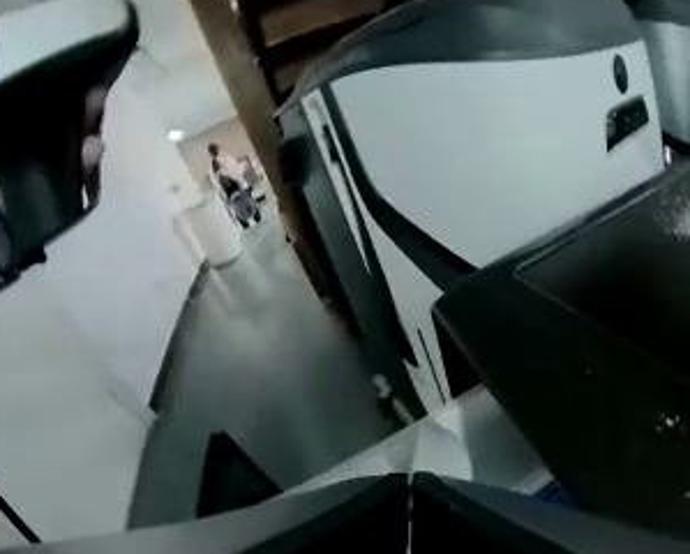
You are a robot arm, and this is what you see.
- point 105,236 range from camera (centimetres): 246.2
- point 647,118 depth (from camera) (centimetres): 38.4
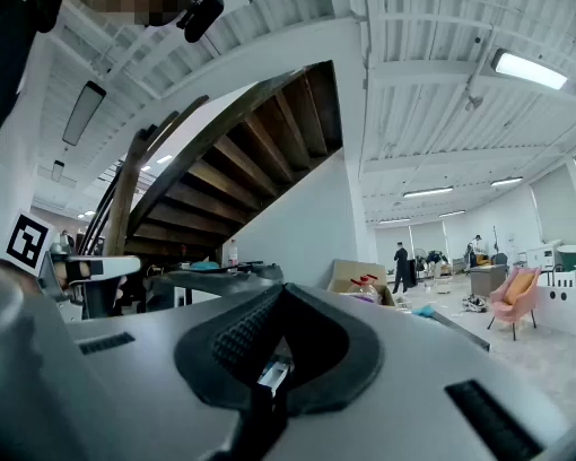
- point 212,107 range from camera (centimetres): 103.5
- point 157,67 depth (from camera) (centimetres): 81.0
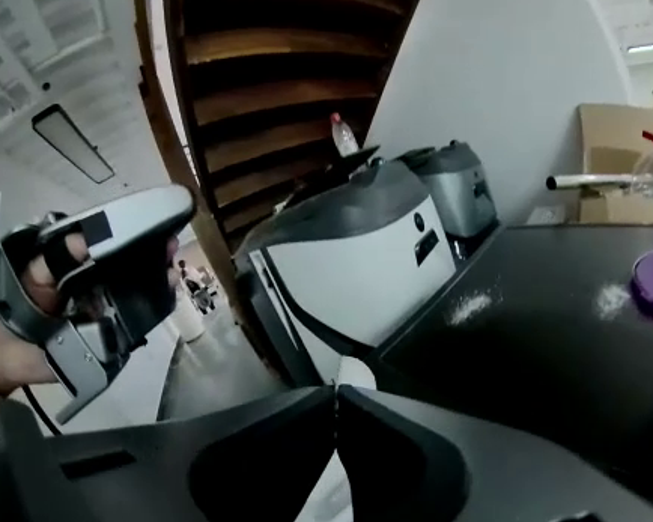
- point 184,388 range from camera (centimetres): 213.3
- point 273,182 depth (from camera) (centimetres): 153.5
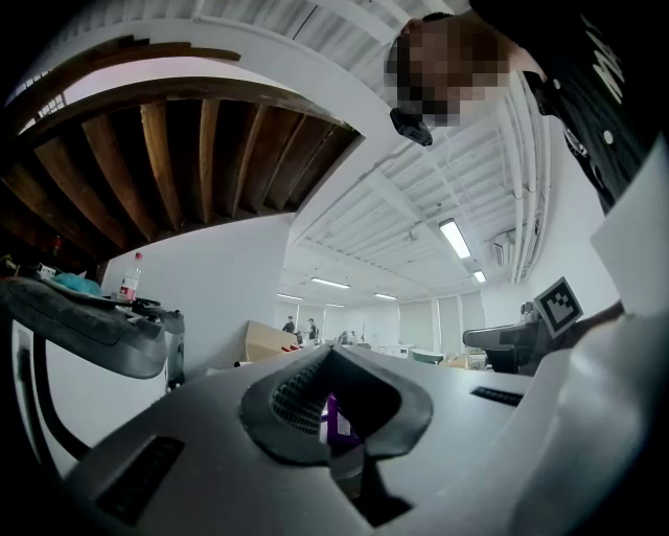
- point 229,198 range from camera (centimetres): 116.6
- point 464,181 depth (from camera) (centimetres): 129.9
